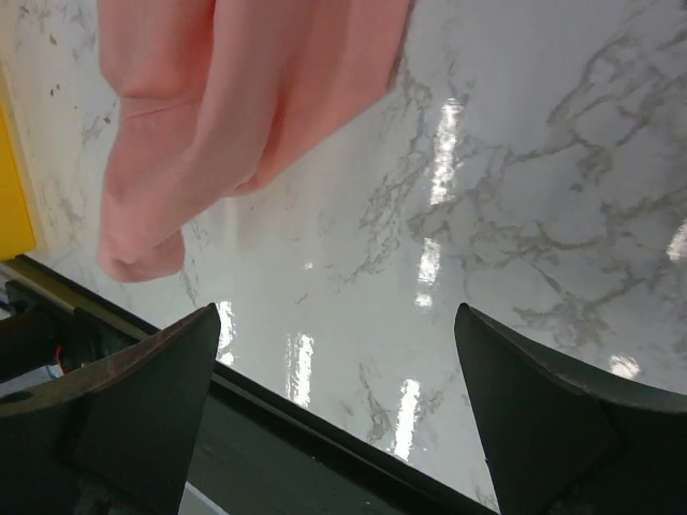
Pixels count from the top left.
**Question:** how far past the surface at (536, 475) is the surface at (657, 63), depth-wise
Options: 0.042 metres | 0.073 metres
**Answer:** 0.042 metres

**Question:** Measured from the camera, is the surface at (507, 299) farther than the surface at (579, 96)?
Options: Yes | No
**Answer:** Yes

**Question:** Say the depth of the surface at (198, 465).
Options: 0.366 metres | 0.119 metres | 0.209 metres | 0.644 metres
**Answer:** 0.366 metres

